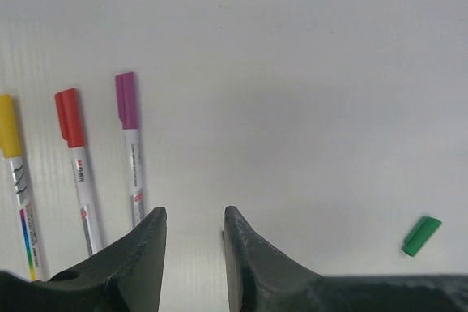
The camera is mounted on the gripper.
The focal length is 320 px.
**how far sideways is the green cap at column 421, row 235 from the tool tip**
Right 19.7 centimeters.

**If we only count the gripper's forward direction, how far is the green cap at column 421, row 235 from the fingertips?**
5.6 centimeters.

